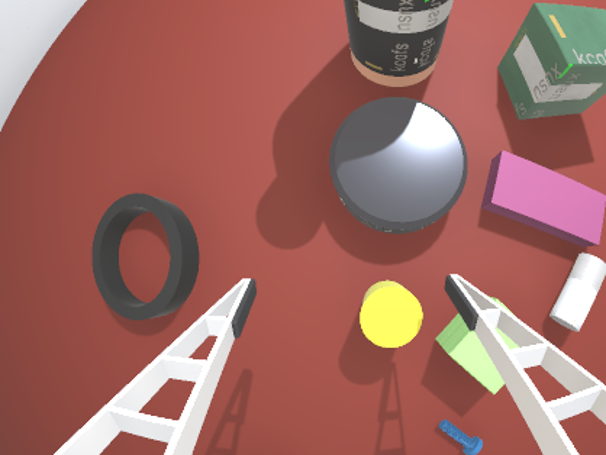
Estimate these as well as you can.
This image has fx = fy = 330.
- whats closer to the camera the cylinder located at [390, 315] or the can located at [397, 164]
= cylinder
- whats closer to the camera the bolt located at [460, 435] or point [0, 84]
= bolt located at [460, 435]
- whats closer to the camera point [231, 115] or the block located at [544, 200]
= block located at [544, 200]
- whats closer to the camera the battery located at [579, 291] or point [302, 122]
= battery located at [579, 291]
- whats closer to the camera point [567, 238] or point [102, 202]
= point [567, 238]
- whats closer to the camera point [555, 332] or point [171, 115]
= point [555, 332]
